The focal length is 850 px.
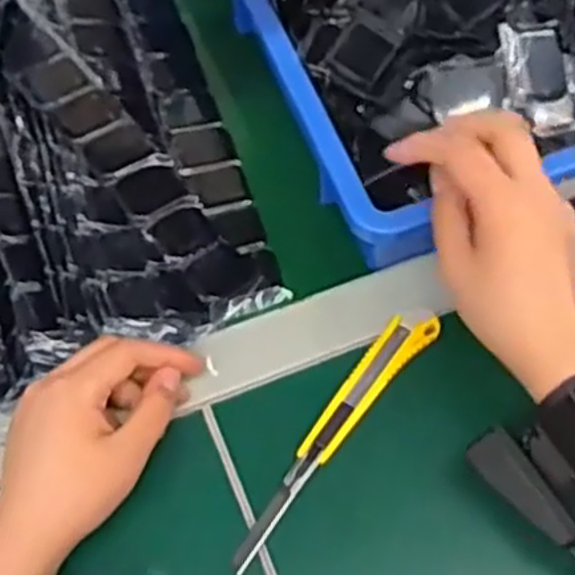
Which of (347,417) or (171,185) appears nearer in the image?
(347,417)

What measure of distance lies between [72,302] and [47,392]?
0.081 meters

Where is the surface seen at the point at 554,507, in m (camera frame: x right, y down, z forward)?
(0.134, 0.111, 0.413)

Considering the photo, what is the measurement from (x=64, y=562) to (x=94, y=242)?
186 millimetres

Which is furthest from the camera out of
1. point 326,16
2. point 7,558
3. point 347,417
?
point 326,16

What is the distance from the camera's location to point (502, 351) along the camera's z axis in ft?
1.363

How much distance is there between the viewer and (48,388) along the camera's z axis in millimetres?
429

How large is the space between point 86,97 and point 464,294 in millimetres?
284

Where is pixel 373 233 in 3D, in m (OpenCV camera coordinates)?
(0.047, -0.029, 0.461)

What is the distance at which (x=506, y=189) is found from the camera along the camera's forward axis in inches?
16.25

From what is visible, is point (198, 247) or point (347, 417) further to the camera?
point (198, 247)

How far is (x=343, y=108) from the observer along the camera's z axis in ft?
1.640

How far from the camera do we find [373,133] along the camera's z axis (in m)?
0.488

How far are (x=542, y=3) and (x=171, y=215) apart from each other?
9.81 inches

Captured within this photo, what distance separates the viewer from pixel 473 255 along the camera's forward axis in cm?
41.9

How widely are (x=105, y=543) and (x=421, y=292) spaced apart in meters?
0.229

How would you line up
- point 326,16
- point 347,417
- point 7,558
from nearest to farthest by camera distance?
point 7,558
point 347,417
point 326,16

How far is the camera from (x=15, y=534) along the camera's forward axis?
41.2cm

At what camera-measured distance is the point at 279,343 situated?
1.650 ft

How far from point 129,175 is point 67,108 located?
0.213ft

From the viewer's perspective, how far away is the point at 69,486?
420 mm

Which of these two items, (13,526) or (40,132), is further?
(40,132)

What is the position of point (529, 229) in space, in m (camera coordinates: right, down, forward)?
(0.116, -0.028, 0.408)
